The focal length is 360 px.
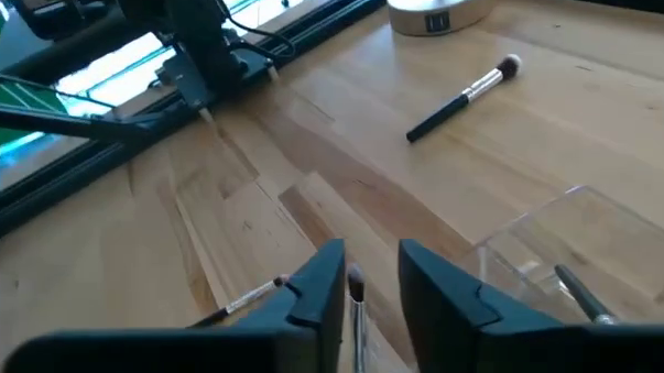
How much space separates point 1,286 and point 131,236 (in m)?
0.148

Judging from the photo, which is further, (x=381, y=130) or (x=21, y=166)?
(x=21, y=166)

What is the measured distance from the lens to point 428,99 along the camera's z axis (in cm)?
36.5

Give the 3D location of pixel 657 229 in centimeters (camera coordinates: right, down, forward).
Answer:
(20.3, 2.7, 21.4)

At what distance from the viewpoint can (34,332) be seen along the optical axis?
318 mm

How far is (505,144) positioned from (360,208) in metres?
0.133

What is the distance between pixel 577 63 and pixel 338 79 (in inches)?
9.87

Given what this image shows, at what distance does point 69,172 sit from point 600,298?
0.563 meters

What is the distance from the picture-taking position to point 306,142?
1.242ft

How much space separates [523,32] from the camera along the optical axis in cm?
39.1

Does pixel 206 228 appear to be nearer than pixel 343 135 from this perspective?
Yes

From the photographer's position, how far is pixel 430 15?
427 millimetres

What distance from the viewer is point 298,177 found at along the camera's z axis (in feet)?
1.134

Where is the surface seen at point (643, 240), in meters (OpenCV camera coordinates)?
(0.192, 0.033, 0.212)

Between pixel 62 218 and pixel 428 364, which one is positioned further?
pixel 62 218

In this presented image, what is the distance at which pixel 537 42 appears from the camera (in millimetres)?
372

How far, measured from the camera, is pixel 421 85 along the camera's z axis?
38.4cm

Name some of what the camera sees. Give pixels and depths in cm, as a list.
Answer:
- cup (556, 240): 22.9 cm
